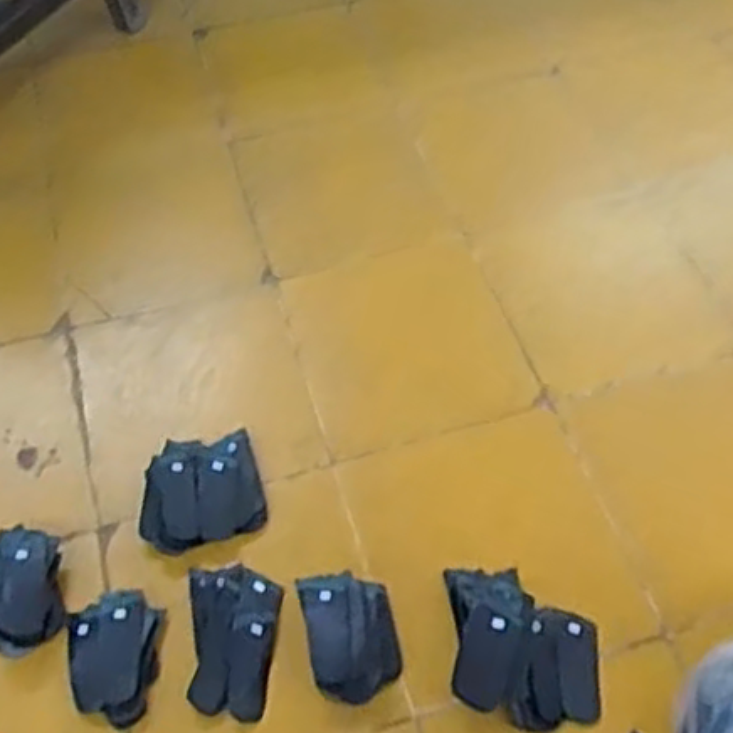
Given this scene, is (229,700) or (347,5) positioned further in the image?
(347,5)

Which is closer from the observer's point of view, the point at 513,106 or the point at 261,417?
the point at 261,417

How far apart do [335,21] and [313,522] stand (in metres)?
0.60

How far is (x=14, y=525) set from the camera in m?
0.80

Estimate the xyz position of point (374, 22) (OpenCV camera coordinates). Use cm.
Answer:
(1.0, -40.8, 110.4)

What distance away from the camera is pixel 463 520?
82.5 cm

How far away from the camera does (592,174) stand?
100.4cm

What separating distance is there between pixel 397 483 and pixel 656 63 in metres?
0.61

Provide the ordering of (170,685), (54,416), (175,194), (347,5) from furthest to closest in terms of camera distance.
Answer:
(347,5), (175,194), (54,416), (170,685)

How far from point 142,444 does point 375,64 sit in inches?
19.98

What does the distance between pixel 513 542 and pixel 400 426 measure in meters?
0.13

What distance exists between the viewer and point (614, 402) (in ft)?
2.88

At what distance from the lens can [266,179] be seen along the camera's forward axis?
0.99 meters

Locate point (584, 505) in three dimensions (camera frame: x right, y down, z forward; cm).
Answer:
(17.3, 10.4, 83.5)

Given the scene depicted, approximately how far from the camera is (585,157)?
1014 millimetres

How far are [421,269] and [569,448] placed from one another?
0.21 meters

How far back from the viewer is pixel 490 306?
921mm

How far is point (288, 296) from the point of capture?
0.93m

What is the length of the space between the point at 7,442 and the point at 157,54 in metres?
0.47

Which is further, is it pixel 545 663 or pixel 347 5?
pixel 347 5

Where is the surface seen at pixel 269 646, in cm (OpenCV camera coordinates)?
(-7.4, 20.0, 76.5)

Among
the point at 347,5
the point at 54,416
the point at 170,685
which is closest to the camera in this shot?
the point at 170,685

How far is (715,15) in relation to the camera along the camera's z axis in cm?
117.6
